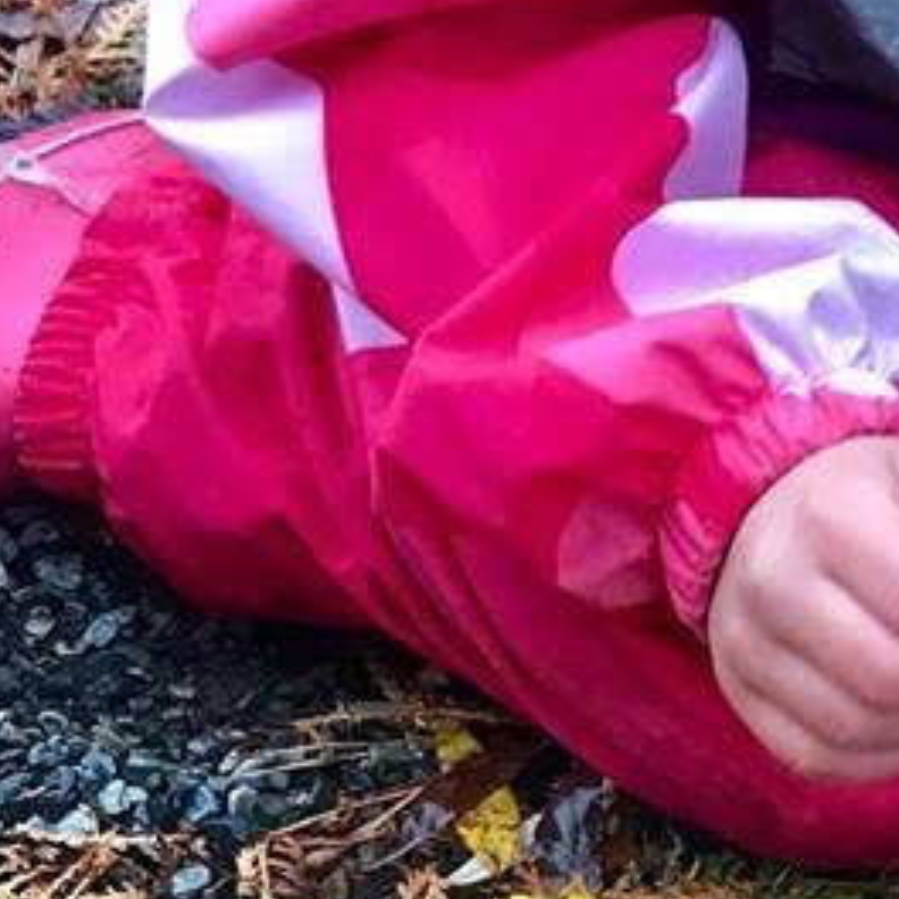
**Question:** For the log: distance between the pink trouser leg located at (614, 682) and the elastic sleeve cuff located at (757, 471) in centimeters? Roughly is fine. Digits only.
**Answer:** 9

**Question:** Estimate how far from the lens the pink trouser leg located at (614, 682) is. In centimeters, please. Roughly is fine. Digits only.
**Answer:** 95

